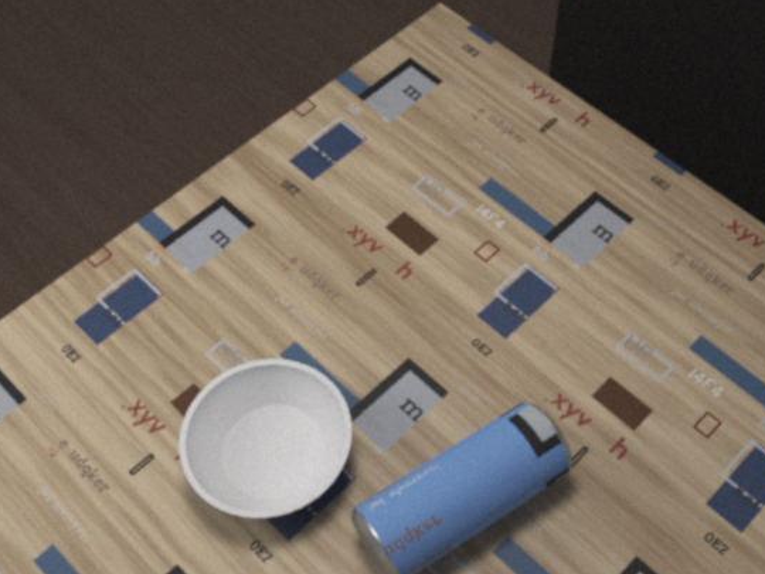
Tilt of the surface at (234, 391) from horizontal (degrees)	58 degrees
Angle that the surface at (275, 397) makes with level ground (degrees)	47 degrees
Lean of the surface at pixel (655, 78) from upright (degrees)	0 degrees
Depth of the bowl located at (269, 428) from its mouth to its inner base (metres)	0.026 meters
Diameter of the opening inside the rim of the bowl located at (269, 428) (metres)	0.100 meters
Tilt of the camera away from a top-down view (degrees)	33 degrees
